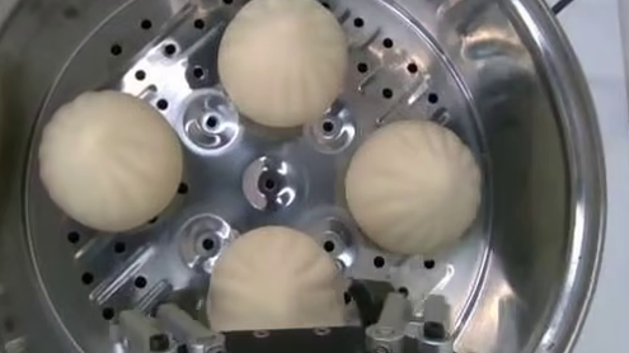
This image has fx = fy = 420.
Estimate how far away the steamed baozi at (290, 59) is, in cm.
22.5
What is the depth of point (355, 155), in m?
0.235
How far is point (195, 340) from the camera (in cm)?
14.9
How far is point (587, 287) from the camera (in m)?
0.183
